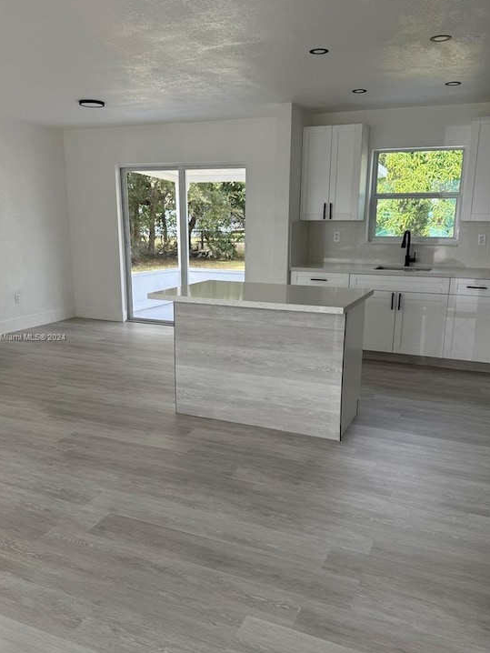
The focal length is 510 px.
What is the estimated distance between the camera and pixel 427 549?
7.40 ft

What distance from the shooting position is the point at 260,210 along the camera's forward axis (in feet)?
19.4

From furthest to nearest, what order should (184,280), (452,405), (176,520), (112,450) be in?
(184,280) > (452,405) > (112,450) > (176,520)

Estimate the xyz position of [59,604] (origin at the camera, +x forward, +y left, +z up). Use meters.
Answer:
(1.90, 0.70, -1.05)

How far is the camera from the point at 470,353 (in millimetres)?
4892

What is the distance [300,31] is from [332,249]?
9.80 ft

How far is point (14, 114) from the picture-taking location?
567 cm

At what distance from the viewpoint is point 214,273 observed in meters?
6.50

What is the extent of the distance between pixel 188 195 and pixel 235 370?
3541mm

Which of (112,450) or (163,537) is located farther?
(112,450)

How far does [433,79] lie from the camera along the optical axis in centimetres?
422

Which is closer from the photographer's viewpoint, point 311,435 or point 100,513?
point 100,513

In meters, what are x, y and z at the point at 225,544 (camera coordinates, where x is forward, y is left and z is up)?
(2.28, 0.09, -0.98)

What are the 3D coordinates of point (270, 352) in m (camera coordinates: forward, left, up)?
(3.41, -0.17, -0.17)

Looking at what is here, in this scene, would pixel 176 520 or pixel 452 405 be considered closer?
pixel 176 520

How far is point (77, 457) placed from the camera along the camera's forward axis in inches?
122

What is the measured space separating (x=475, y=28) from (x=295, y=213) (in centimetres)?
262

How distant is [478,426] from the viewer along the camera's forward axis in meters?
3.62

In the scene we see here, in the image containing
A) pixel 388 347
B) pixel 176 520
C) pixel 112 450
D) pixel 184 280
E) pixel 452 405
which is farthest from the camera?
pixel 184 280

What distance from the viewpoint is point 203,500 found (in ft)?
8.62

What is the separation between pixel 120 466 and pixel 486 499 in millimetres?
2013

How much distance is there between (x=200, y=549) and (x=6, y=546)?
86 centimetres

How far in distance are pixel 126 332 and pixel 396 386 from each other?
341cm
